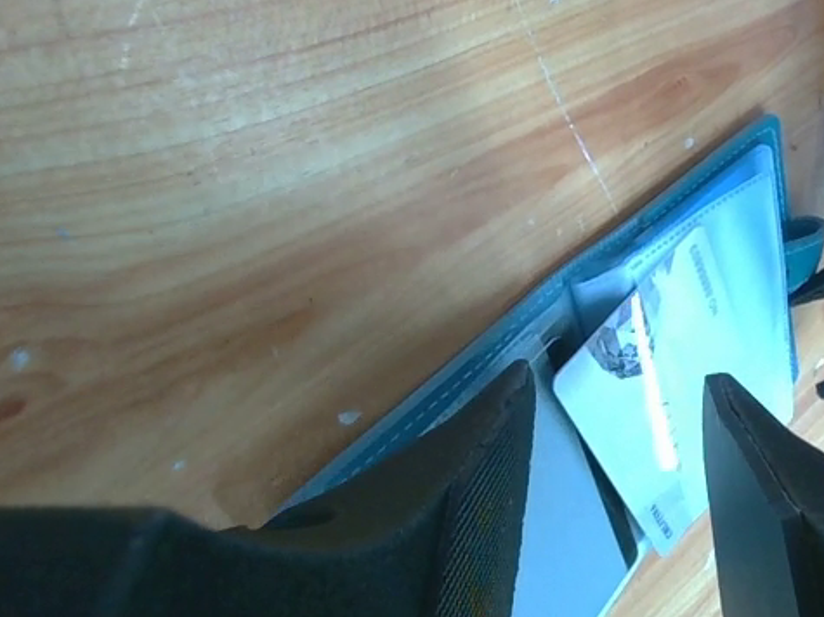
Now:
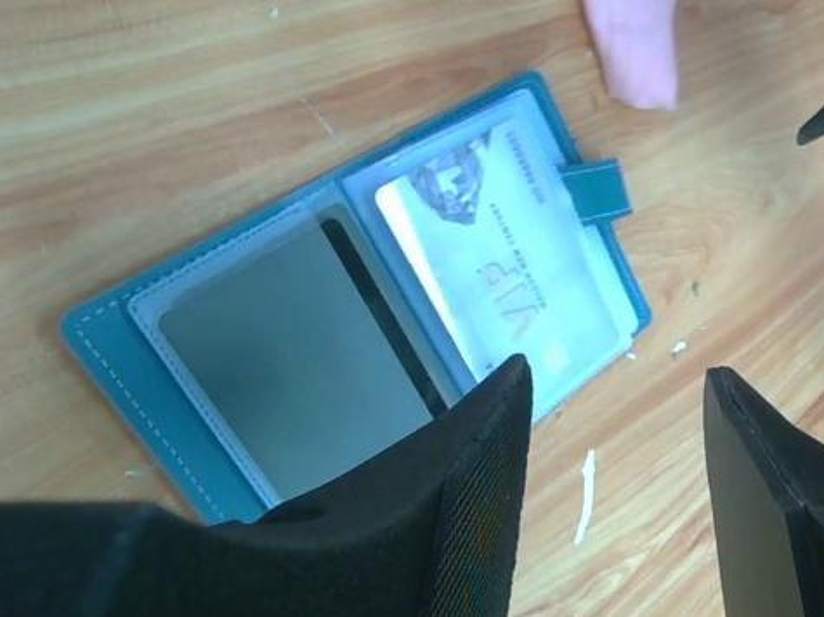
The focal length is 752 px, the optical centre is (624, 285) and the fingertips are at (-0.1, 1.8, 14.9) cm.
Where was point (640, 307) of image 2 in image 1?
[793, 353]
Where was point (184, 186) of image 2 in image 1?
[433, 246]
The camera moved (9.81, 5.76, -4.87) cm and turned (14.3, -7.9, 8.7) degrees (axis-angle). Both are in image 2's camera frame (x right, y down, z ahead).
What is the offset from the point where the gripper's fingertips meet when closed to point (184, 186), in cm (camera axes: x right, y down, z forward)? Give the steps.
Same point in image 1: (433, 246)
Lens distortion: small
With the camera's turn undone = (433, 246) rotated by (-14.3, 7.9, -8.7) degrees = (548, 456)
Shift in x = 548 - 184 = 364 px
Pixels from centre = 548 - 624 = -76 px
Depth = (focal length · move right - pixels from centre · move ahead) / shift = (752 · 9.81 - (-76) · (-4.87)) / 364 = (7377.12 - 370.12) / 364 = 7007 / 364 = 19.2 cm
Right of the camera = (x - centre x) · depth / focal length = (184 - 624) · 19.2 / 752 = -11.2 cm
Down from the camera = (y - centre y) · depth / focal length = (186 - 285) · 19.2 / 752 = -2.5 cm
From the fingertips = (right, down, depth) - fingertips = (-11.2, -2.5, 19.2) - (-0.1, 1.8, 14.9) = (-11.1, -4.3, 4.3) cm
Between the fingers? no
